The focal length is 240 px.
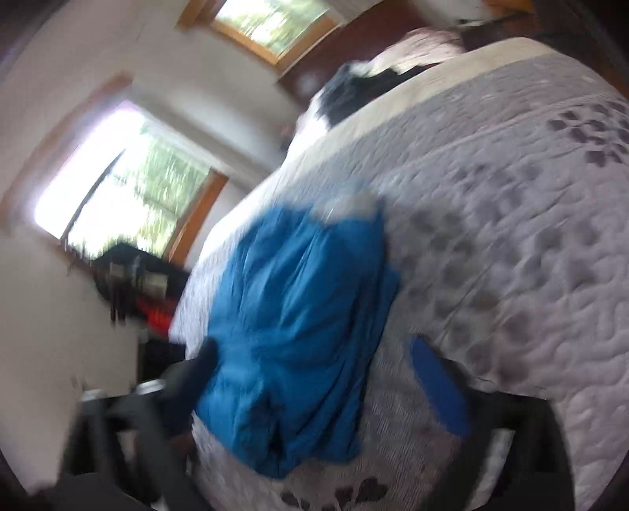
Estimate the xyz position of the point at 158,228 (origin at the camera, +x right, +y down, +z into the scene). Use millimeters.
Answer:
(-1505, -371, 1959)

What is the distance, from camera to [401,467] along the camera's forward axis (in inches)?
4.62

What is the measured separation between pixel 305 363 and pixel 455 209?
0.601 feet

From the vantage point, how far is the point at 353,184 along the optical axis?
331mm

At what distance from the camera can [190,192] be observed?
2.24m

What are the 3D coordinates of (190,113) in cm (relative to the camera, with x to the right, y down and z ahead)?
(-145.6, -181.2, 213.3)

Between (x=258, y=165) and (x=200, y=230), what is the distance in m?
0.99

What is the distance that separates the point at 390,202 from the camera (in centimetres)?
26.1

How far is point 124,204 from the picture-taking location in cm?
171.9

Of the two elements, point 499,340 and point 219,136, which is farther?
point 219,136

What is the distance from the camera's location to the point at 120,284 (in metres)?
1.25

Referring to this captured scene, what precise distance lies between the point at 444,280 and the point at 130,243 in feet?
6.09

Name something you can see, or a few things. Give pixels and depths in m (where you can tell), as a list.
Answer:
- jacket [298, 322]
- dark stand [133, 282]: 1.301 m
- quilt [511, 243]

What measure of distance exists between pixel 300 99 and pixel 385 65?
4.953 ft

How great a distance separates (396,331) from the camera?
187 millimetres

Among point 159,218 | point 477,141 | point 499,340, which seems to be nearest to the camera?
point 499,340

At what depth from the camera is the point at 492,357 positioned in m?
0.11

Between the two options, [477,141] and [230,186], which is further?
[230,186]
